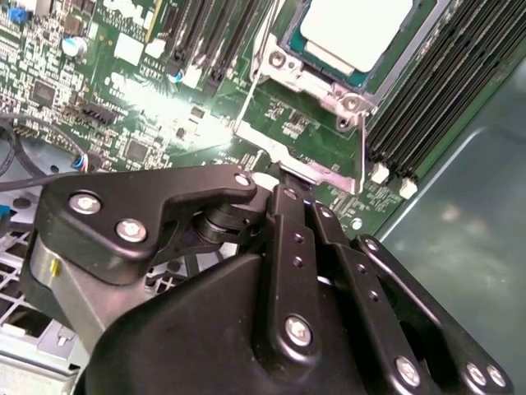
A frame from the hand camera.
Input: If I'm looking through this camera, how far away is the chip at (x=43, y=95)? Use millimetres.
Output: 182 millimetres.
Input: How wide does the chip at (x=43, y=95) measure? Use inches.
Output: 0.5 inches.
